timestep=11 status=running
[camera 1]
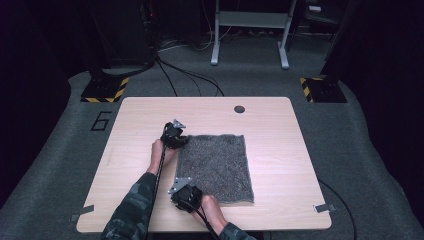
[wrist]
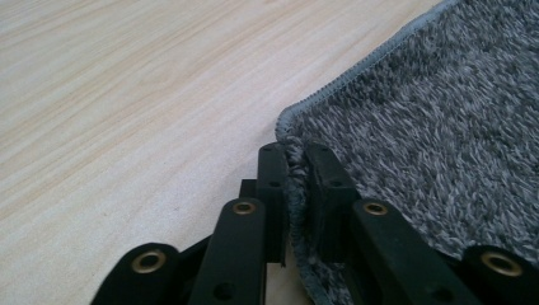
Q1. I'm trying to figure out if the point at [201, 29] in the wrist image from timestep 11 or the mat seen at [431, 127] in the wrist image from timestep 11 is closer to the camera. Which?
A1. mat seen at [431, 127] in the wrist image from timestep 11

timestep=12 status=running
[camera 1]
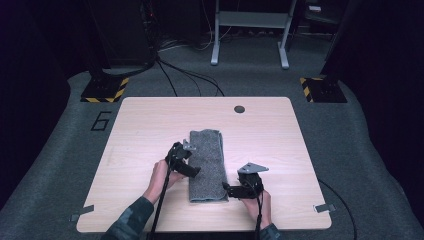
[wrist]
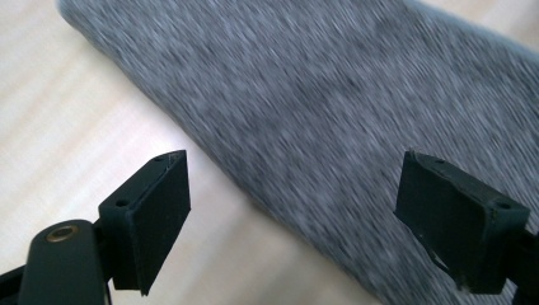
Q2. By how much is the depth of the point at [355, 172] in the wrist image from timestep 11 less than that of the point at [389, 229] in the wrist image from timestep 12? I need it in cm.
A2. 2.3

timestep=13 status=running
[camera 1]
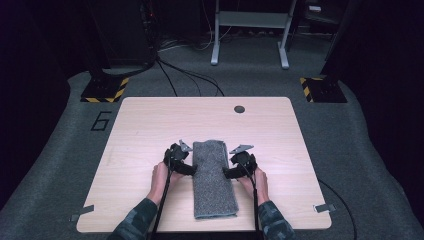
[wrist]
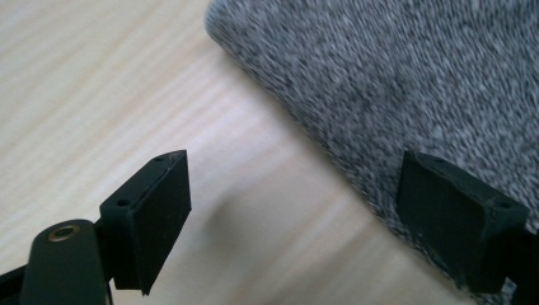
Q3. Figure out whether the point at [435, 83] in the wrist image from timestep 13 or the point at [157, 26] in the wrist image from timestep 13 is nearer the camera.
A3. point at [435, 83] in the wrist image from timestep 13

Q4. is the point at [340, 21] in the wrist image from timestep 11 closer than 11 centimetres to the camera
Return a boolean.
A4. false

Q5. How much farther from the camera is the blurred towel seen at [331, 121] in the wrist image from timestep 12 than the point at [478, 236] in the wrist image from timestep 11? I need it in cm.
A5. 4.7

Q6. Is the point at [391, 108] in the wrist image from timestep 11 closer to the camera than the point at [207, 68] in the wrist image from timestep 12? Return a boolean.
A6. true

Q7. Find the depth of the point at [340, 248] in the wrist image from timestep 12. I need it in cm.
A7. 12.0

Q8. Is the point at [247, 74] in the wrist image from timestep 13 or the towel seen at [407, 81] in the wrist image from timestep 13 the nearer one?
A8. towel seen at [407, 81] in the wrist image from timestep 13

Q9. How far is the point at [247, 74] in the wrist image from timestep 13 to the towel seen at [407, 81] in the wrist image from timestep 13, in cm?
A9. 7.1

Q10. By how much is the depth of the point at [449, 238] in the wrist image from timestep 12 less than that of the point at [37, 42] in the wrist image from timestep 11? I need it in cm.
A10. 7.9

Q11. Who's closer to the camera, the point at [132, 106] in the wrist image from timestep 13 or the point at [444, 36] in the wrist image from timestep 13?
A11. point at [444, 36] in the wrist image from timestep 13

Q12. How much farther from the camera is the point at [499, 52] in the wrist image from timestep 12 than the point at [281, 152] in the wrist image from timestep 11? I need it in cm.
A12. 4.5

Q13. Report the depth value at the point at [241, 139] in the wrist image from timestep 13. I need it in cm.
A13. 12.3

